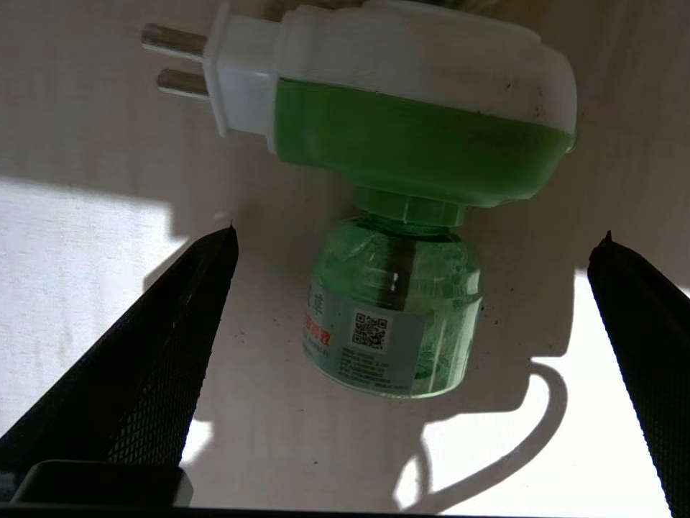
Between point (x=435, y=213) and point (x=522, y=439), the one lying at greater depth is point (x=522, y=439).
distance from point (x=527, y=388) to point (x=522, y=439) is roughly 2.0 centimeters
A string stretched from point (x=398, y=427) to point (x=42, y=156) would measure 13.8 centimeters.
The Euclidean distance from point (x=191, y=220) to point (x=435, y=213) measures 7.6 centimeters.
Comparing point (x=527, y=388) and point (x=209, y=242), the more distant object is point (x=527, y=388).
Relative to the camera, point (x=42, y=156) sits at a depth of 14.0 centimeters.
